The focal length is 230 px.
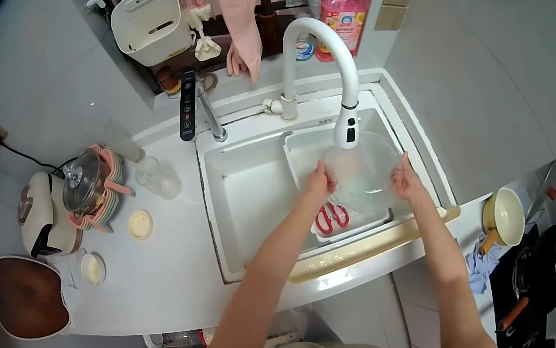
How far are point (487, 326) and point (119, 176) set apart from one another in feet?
4.067

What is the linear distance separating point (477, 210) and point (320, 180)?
52.8cm

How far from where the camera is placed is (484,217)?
0.505 m

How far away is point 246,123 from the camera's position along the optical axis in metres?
0.683

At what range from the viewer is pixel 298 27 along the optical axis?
353mm

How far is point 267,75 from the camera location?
63.6cm

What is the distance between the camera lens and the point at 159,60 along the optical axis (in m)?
0.444

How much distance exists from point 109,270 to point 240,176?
1.857ft

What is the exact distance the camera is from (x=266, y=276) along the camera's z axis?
1.069 feet

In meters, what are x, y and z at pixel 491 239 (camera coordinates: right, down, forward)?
(0.567, 0.161, 0.397)

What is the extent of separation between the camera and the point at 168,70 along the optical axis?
514 mm

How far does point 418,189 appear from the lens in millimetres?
443

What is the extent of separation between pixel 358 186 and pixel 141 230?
654 millimetres

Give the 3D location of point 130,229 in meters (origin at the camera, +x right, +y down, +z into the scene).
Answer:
(-0.450, 0.153, 0.576)

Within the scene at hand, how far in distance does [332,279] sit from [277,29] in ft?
2.078

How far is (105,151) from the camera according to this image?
56.0cm

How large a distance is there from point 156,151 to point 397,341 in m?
1.591

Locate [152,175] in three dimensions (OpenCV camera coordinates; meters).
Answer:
(-0.344, -0.001, 0.567)
